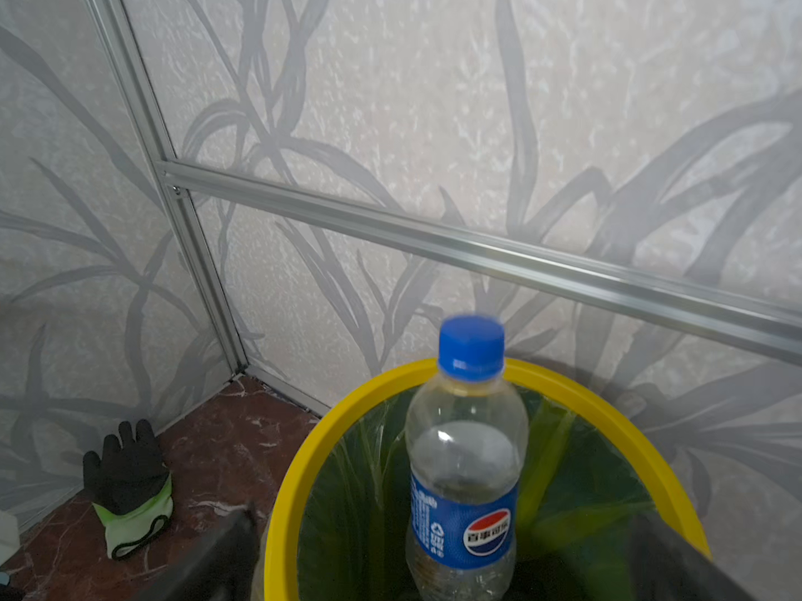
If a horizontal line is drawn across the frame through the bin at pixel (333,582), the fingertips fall above it.
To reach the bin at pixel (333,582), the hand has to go left.
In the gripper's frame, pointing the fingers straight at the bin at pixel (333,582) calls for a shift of 7.5 cm left and 21.1 cm down.
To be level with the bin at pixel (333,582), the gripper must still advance 10.7 cm.
